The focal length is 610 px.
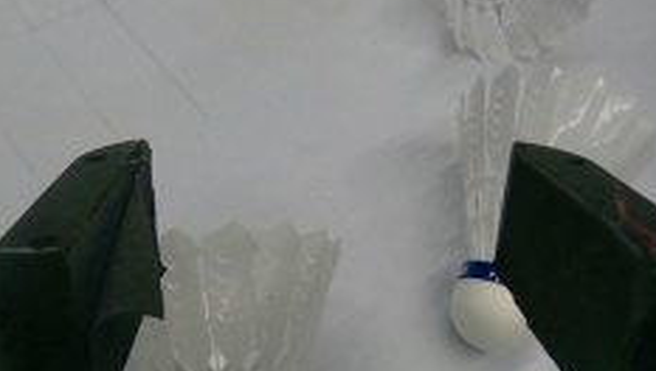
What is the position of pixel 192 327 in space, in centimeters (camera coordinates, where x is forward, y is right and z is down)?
(13.3, -3.0, 3.2)

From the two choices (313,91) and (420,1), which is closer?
(313,91)

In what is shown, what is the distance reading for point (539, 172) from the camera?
0.10m

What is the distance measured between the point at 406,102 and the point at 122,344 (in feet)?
0.57

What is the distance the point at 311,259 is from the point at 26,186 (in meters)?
0.11

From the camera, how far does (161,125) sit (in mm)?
217

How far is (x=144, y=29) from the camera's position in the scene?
0.790 ft

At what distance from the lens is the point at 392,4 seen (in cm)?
27.6

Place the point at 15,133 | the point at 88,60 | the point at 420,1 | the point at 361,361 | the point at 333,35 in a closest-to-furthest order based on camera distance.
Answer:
the point at 361,361 < the point at 15,133 < the point at 88,60 < the point at 333,35 < the point at 420,1

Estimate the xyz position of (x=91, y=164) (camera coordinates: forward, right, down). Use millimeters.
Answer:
(96, -38, -3)

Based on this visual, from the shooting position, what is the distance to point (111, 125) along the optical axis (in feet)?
0.70

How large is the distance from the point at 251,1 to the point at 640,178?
17.2 centimetres

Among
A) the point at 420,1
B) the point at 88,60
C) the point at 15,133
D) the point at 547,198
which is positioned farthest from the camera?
the point at 420,1

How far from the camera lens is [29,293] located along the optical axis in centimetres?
7.1

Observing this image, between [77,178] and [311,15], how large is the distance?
0.19m

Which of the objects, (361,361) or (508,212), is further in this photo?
(361,361)

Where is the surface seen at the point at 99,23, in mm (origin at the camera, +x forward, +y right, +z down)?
(238, -89, -63)

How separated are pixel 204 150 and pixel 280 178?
2.8 cm

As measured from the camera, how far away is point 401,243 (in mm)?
207

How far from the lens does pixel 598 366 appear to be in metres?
0.09

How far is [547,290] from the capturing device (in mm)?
97

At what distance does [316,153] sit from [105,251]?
0.466 feet

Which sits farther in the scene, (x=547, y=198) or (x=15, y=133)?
(x=15, y=133)
